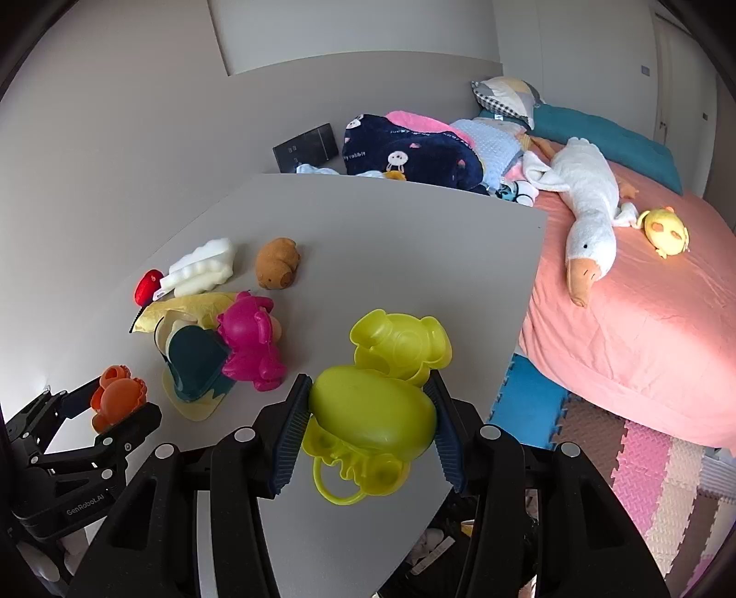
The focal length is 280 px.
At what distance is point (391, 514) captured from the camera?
0.11 metres

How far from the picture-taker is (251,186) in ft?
1.43

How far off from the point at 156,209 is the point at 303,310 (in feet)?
1.17

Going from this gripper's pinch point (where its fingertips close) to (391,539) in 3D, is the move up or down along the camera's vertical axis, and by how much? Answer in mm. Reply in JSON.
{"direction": "down", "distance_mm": 74}

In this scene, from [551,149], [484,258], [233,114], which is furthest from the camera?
[551,149]

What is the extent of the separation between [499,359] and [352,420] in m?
0.11

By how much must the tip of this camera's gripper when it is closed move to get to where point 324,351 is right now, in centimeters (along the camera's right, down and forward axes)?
(-2.9, -0.9, 5.4)

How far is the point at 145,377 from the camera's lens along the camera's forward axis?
0.631ft

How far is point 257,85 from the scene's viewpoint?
0.38 m

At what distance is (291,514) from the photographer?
0.12 meters

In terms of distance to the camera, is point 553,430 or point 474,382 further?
point 553,430

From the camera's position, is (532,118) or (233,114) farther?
(532,118)

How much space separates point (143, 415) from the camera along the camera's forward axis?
0.12 meters

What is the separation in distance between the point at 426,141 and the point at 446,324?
44.7 centimetres

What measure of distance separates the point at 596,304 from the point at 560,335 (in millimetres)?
145

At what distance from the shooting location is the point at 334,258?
246 millimetres

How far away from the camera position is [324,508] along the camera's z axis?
0.12 m

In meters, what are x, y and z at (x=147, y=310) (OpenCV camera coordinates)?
(-0.225, 0.001, 0.225)

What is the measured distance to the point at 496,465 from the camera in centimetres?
6.0

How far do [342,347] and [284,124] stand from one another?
20.42 inches

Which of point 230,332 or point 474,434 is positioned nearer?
point 474,434

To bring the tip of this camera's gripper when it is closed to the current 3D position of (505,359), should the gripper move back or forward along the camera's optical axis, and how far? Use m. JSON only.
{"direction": "forward", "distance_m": 0.027}

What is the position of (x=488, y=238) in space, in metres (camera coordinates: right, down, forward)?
(0.107, -0.063, 0.230)

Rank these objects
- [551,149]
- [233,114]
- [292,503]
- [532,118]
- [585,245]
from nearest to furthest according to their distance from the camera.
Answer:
[292,503]
[233,114]
[585,245]
[551,149]
[532,118]

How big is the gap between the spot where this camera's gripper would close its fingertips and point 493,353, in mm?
82

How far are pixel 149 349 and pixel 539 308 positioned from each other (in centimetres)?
77.3

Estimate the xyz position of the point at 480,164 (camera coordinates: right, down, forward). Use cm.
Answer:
(21.9, -28.2, 46.8)
